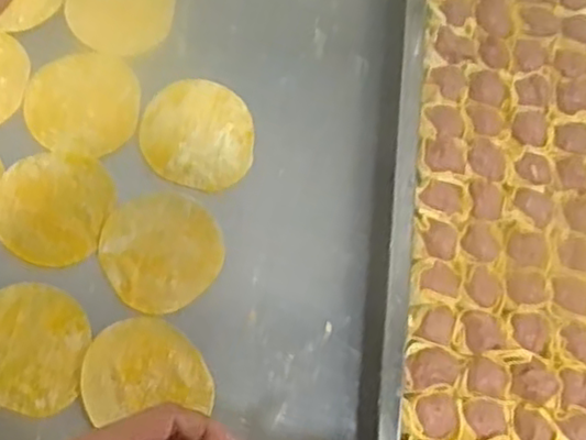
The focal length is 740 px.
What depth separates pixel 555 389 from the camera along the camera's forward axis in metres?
0.482

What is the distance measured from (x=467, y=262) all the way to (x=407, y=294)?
49 mm

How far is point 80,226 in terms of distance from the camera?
0.484 metres

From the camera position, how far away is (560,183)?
0.536 meters

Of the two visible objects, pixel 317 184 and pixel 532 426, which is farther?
pixel 317 184

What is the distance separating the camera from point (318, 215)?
1.729 ft

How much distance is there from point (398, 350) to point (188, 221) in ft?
0.524

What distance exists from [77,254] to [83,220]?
0.025 metres

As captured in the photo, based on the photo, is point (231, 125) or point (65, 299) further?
point (231, 125)

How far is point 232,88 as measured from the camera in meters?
0.547

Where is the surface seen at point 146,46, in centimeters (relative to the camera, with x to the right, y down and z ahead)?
(-10.8, -12.8, 53.9)

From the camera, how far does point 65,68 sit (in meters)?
0.520

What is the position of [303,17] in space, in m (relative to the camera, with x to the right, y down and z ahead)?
(0.006, -0.153, 0.580)

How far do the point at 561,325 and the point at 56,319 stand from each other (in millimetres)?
318

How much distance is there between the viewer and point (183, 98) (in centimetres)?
53.2

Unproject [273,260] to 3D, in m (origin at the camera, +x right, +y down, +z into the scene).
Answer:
(-0.015, 0.027, 0.507)

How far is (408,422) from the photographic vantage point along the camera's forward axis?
0.459 meters

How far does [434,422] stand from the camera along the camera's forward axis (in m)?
0.460

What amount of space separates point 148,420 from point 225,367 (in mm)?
134

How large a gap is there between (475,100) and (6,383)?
368mm

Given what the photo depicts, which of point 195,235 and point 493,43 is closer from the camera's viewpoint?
point 195,235
